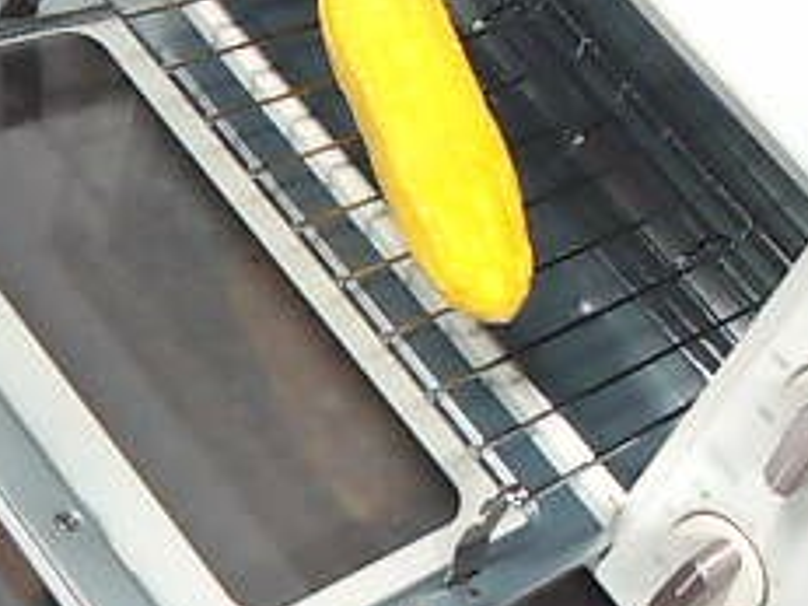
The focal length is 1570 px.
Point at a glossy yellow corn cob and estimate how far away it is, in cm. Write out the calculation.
Location: (445, 173)
Edge pixels: (372, 158), (489, 112)
Apparent size = √((489 − 372)² + (158 − 112)²) = 126 px
Actual size ≈ 3.8 cm
Distance = focal length × actual size ÷ apparent size = 1570 × 3.8 ÷ 126 = 47.3 cm
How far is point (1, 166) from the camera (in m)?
0.532
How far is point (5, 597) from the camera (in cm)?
46.5
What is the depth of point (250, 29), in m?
0.573
